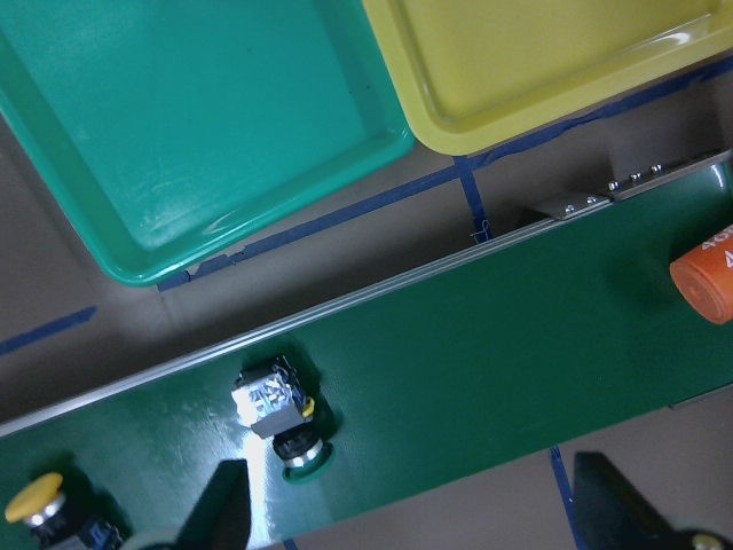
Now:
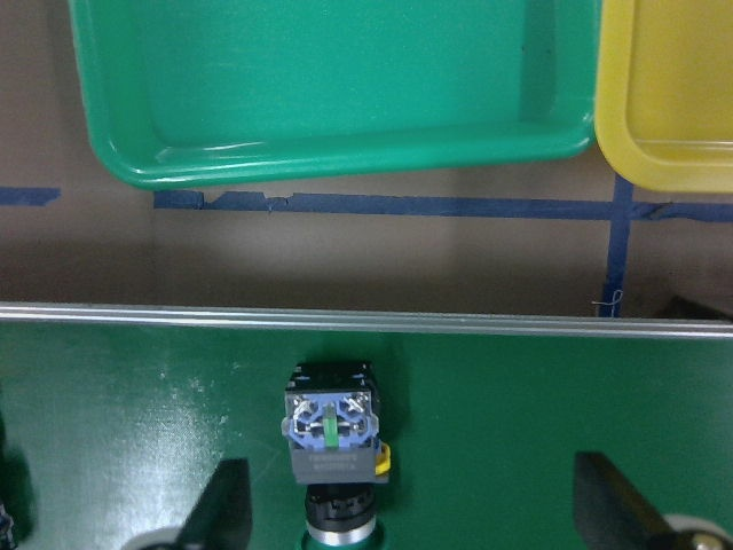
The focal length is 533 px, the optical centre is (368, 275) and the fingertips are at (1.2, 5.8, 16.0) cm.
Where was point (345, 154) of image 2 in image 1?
[261, 213]
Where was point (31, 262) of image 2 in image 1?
[94, 360]
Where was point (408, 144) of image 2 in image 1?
[300, 189]
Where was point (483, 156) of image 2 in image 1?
[351, 177]
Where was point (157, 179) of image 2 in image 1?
[153, 275]
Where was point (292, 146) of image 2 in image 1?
[229, 219]
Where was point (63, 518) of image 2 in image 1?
[145, 516]
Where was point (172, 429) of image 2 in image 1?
[185, 438]
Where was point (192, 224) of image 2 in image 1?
[189, 292]
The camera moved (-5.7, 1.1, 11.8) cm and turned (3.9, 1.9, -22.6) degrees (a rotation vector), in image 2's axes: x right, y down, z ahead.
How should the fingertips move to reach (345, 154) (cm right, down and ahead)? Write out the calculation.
In image 1: (261, 213)
Lens distortion: small
Corrected for the turn = (261, 213) rotated by (-3.9, -1.9, 22.6) degrees = (269, 209)
Disparity in x = 269 - 345 = -76 px
Pixels from centre = 269 - 368 = -99 px
Depth = (focal length * move right - pixels from centre * move ahead) / disparity = (533 * (-5.7) - (-99) * 11.8) / (-76) = (-3038.1 - (-1168.2)) / (-76) = -1869.9 / (-76) = 24.6 cm
Right of the camera = (x - centre x) * depth / focal length = (345 - 368) * 24.6 / 533 = -1.1 cm
Down from the camera = (y - centre y) * depth / focal length = (154 - 275) * 24.6 / 533 = -5.6 cm
Offset = (right, down, depth) - fingertips = (-1.1, -5.6, 24.6) - (1.2, 5.8, 16.0) = (-2.3, -11.4, 8.6) cm
Would the fingertips close on that exact spot? no
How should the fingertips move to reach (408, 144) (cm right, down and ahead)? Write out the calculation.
In image 1: (300, 189)
Lens distortion: small
Corrected for the turn = (300, 189) rotated by (-3.9, -1.9, 22.6) degrees = (314, 202)
Disparity in x = 314 - 408 = -94 px
Pixels from centre = 314 - 368 = -54 px
Depth = (focal length * move right - pixels from centre * move ahead) / disparity = (533 * (-5.7) - (-54) * 11.8) / (-94) = (-3038.1 - (-637.2)) / (-94) = -2400.9 / (-94) = 25.5 cm
Right of the camera = (x - centre x) * depth / focal length = (408 - 368) * 25.5 / 533 = 1.9 cm
Down from the camera = (y - centre y) * depth / focal length = (144 - 275) * 25.5 / 533 = -6.3 cm
Offset = (right, down, depth) - fingertips = (1.9, -6.3, 25.5) - (1.2, 5.8, 16.0) = (0.7, -12.1, 9.5) cm
Would the fingertips close on that exact spot? no
